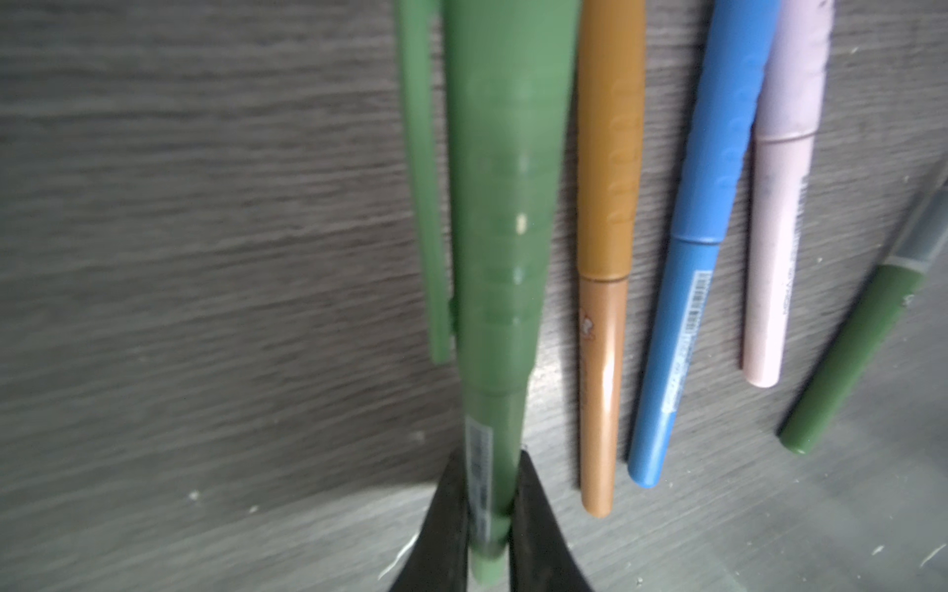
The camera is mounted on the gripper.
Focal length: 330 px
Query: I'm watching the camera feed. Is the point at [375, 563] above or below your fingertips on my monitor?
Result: below
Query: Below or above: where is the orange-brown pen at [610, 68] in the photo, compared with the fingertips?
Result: above
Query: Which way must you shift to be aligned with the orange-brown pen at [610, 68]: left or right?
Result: right
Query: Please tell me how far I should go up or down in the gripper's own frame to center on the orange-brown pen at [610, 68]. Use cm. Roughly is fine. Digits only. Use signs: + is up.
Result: 9
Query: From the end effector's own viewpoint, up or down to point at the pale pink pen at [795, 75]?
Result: up
